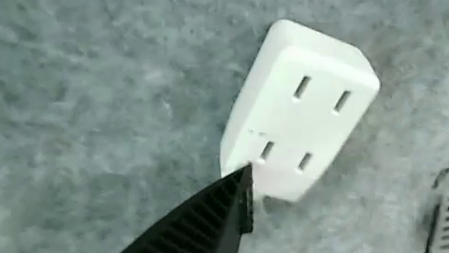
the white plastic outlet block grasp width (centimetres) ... 3
